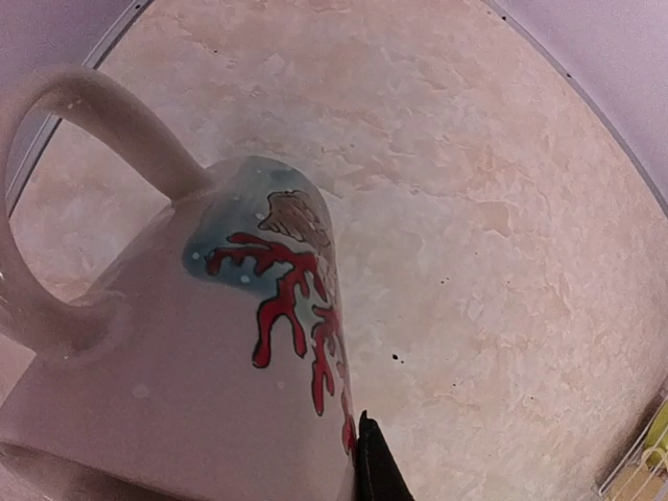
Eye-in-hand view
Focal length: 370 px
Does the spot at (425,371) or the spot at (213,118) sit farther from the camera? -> The spot at (425,371).
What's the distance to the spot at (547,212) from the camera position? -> Approximately 30.6 centimetres.
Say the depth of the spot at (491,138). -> Approximately 28.9 centimetres.
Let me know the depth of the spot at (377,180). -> Approximately 26.5 centimetres.
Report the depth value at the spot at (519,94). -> Approximately 29.7 centimetres.
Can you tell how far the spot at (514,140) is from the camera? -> Approximately 29.5 centimetres.
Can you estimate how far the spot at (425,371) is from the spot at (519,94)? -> Approximately 26.4 centimetres.
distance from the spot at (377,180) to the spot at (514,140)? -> Approximately 14.2 centimetres.
